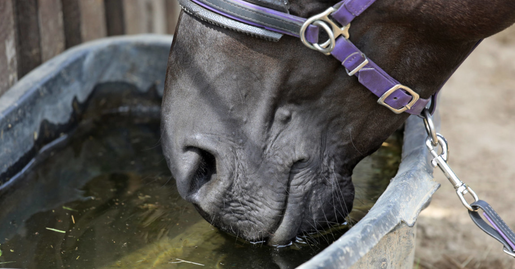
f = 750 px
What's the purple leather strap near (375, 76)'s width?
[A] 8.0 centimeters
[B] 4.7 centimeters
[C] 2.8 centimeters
[C] 2.8 centimeters
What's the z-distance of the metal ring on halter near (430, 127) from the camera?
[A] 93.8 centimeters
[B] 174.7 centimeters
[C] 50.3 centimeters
[A] 93.8 centimeters
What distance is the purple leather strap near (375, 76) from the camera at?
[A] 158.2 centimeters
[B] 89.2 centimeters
[B] 89.2 centimeters
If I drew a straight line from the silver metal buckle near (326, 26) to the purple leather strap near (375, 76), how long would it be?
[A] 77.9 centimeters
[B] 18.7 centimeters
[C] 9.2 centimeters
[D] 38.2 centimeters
[C] 9.2 centimeters
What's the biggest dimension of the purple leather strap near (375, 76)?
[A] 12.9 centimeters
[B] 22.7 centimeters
[A] 12.9 centimeters
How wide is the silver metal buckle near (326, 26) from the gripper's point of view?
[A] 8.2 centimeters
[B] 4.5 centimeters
[B] 4.5 centimeters
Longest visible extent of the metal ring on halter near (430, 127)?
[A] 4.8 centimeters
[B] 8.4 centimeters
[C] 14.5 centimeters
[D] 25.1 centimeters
[A] 4.8 centimeters
